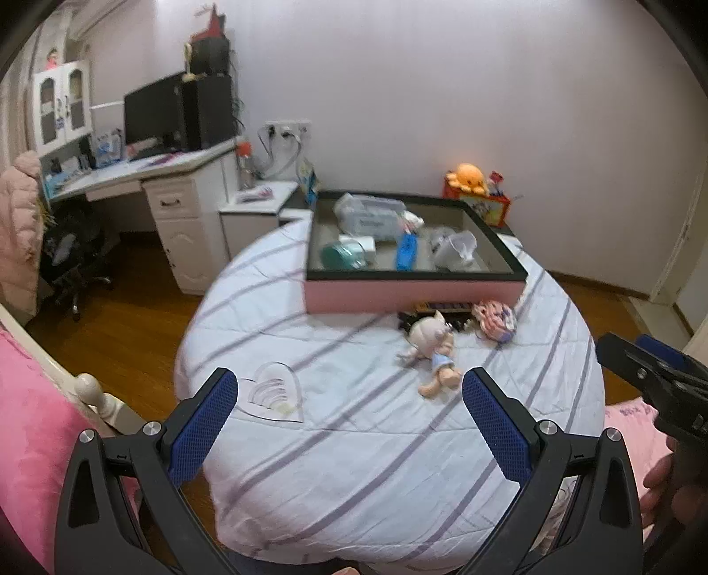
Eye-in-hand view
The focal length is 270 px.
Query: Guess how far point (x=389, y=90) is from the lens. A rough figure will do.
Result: Its depth is about 1.06 meters.
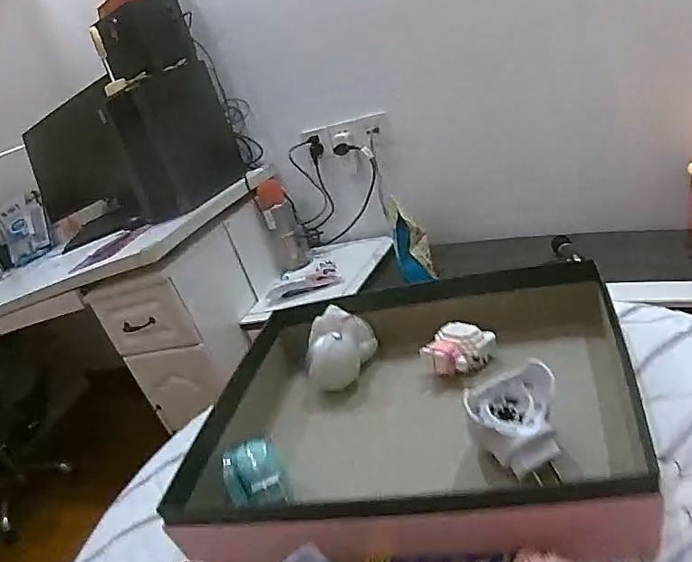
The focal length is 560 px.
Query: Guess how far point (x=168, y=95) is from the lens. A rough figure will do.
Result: Its depth is about 1.32 meters.
